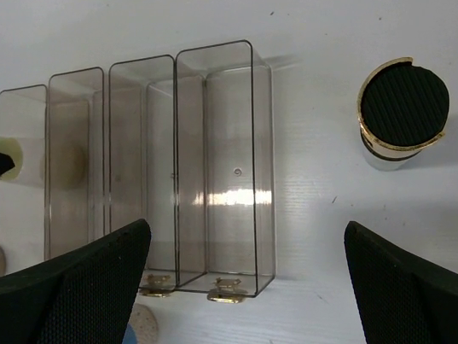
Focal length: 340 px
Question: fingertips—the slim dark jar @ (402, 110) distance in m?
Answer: 0.089

